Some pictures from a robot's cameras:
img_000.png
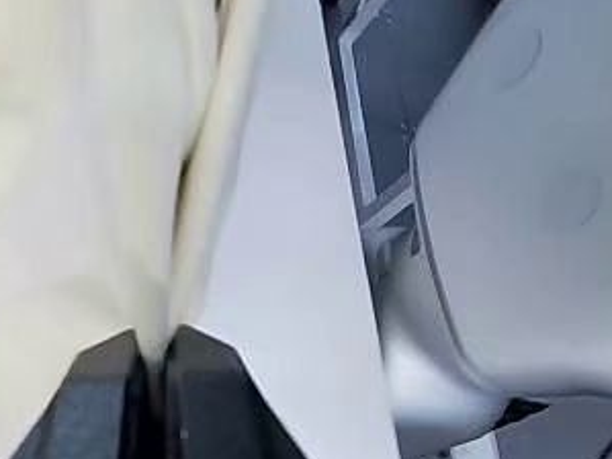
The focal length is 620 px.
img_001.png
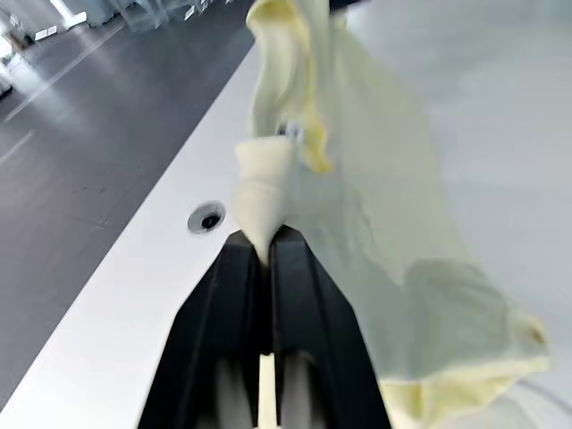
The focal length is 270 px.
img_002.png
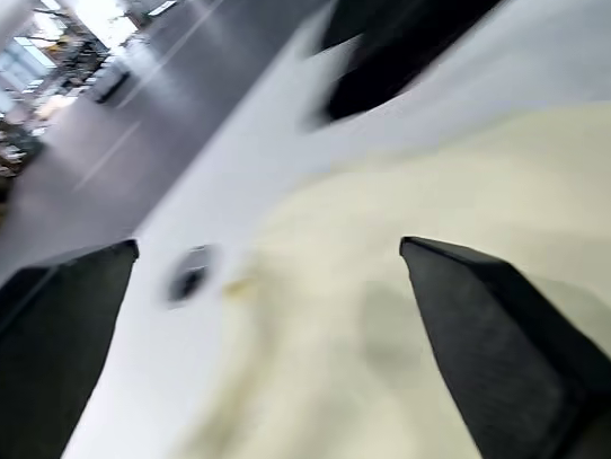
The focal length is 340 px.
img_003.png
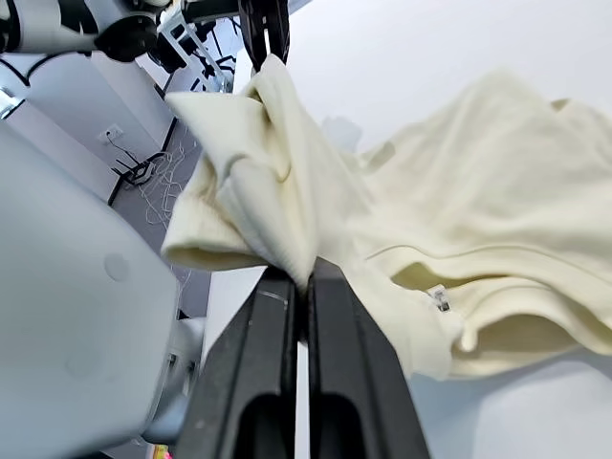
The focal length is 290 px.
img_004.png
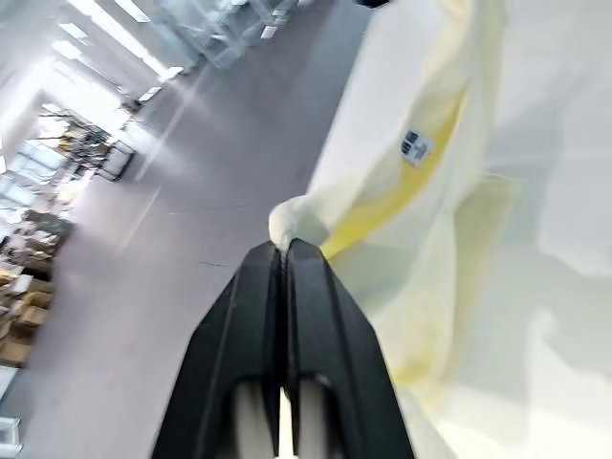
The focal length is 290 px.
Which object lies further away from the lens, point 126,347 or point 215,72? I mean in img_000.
point 215,72

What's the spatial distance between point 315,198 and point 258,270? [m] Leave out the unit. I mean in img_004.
0.038

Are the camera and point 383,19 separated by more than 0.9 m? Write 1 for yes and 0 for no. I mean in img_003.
0

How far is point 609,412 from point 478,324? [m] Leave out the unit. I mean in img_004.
0.108

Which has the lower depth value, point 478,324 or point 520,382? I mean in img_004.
point 520,382

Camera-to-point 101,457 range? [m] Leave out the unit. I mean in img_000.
0.060

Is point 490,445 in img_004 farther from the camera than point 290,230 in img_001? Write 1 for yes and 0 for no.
1

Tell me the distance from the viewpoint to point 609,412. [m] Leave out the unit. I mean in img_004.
0.209

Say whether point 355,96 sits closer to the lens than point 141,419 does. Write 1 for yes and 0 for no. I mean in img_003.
0

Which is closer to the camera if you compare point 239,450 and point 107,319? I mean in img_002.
point 107,319

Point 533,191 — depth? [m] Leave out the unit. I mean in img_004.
0.316

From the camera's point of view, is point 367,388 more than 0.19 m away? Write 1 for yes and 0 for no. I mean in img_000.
1

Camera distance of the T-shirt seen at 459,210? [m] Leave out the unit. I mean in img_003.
0.199

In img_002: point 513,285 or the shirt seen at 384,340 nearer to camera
point 513,285

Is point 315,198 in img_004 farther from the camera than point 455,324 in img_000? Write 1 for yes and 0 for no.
0

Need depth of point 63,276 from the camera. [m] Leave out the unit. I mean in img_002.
0.064

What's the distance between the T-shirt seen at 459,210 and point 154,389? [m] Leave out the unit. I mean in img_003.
0.250

